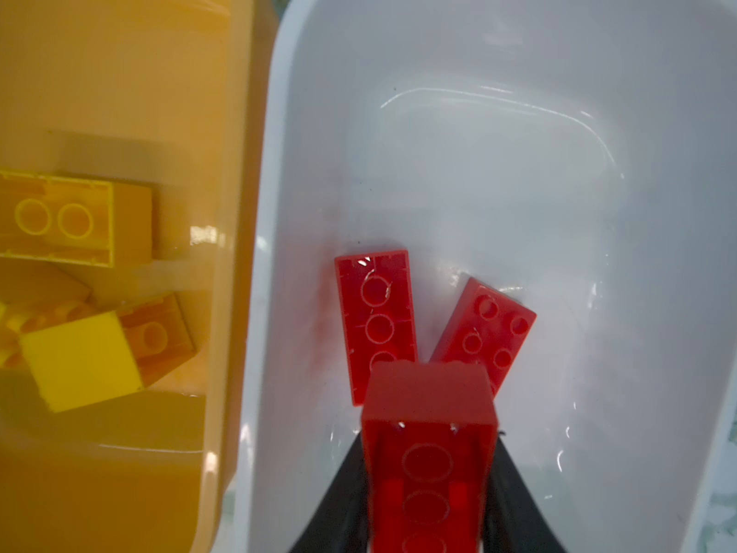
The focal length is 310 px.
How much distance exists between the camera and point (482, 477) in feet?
0.23

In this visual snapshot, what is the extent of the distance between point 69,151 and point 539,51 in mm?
209

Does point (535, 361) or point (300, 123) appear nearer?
point (300, 123)

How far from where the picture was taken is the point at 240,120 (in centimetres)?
9.0

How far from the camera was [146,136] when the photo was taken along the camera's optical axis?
0.521 ft

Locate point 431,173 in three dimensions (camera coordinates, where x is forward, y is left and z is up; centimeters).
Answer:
(14.6, -3.2, 4.7)

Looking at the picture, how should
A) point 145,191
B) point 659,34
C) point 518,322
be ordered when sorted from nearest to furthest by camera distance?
point 659,34, point 518,322, point 145,191

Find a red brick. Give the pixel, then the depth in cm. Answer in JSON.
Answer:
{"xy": [428, 420], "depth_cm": 7.0}

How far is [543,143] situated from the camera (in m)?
0.14

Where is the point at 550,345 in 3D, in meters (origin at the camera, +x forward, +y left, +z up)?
(0.153, -0.098, -0.035)

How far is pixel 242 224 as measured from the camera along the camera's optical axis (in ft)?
0.31

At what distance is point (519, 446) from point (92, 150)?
0.25 m

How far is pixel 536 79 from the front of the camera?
5.00 inches

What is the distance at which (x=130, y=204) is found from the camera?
0.482 ft

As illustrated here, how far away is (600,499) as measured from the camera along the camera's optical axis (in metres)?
0.14

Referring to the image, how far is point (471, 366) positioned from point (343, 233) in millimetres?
90

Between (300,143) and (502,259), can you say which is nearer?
(300,143)

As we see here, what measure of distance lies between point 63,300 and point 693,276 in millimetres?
263
